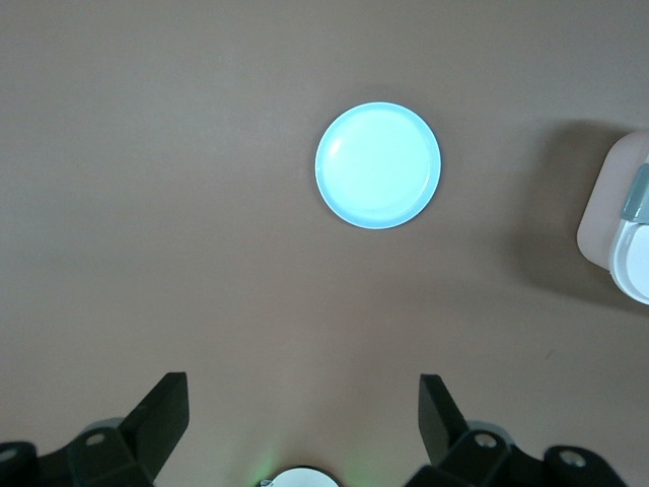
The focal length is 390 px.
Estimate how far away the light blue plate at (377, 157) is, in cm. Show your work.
True span ≈ 18.5 cm
Opposite edges: (378, 102), (378, 228)
Apparent span = 228 − 102 = 126 px
Distance = focal length × true span ÷ apparent span = 390 × 18.5 ÷ 126 = 57.3 cm
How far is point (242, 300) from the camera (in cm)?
66.6
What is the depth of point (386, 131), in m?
0.583
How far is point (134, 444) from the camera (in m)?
0.113
